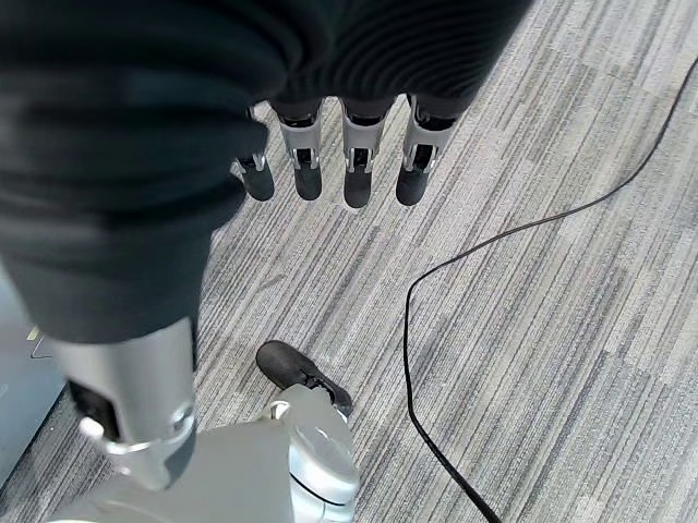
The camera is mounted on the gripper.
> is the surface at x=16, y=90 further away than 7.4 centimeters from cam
No
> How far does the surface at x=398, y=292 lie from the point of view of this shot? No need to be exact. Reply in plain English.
From where the picture was taken, the surface at x=398, y=292 is about 61 centimeters away.
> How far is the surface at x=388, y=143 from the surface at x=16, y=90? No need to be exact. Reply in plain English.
The direct distance between the surface at x=388, y=143 and the surface at x=16, y=90 works out to 66 centimeters.
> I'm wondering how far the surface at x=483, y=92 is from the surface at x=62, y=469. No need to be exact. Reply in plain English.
Between the surface at x=62, y=469 and the surface at x=483, y=92, the distance is 99 centimeters.
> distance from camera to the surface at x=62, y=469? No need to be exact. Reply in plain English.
From the viewpoint of this photo, the surface at x=62, y=469 is 58 centimeters away.
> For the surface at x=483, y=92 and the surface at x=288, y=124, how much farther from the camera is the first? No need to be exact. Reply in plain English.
Subtracting the depth of the surface at x=288, y=124 from that of the surface at x=483, y=92 gives 50 centimeters.
